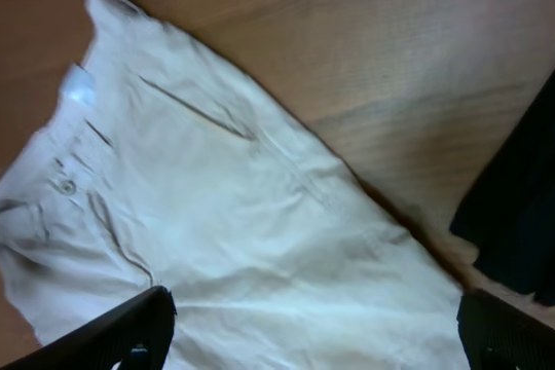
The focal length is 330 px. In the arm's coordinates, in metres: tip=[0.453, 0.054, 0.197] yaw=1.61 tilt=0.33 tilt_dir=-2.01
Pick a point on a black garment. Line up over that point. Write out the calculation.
Black garment: pixel (552, 214)
Going straight down, the gripper lands at: (388, 160)
Offset right in the image ≈ 0.120 m
Offset up in the image ≈ -0.026 m
Image right, in the arm's axes = (cos(yaw), sin(yaw)) = (cos(1.61), sin(1.61)) = (-0.039, 0.999)
Image up, in the arm's axes = (-sin(yaw), cos(yaw)) = (-0.999, -0.039)
Move = offset right * image right + offset up * image up = 0.120 * (-0.039, 0.999) + (-0.026) * (-0.999, -0.039) = (0.021, 0.121) m
Target = tip + move = (0.453, 0.054) + (0.021, 0.121) = (0.474, 0.175) m
Length of the move = sqrt(0.021^2 + 0.121^2) = 0.123 m
Lined up before moving (within 0.02 m)? 0.123 >= 0.02, so no
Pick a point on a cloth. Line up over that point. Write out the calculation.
Cloth: pixel (173, 189)
Going straight down, the gripper lands at: (388, 160)
Offset right in the image ≈ -0.234 m
Offset up in the image ≈ -0.050 m
Image right, in the arm's axes = (cos(yaw), sin(yaw)) = (cos(1.61), sin(1.61)) = (-0.039, 0.999)
Image up, in the arm's axes = (-sin(yaw), cos(yaw)) = (-0.999, -0.039)
Move = offset right * image right + offset up * image up = -0.234 * (-0.039, 0.999) + (-0.050) * (-0.999, -0.039) = (0.059, -0.232) m
Target = tip + move = (0.453, 0.054) + (0.059, -0.232) = (0.512, -0.178) m
Length of the move = sqrt(0.059^2 + (-0.232)^2) = 0.239 m
Lined up before moving (within 0.02 m)? 0.239 >= 0.02, so no
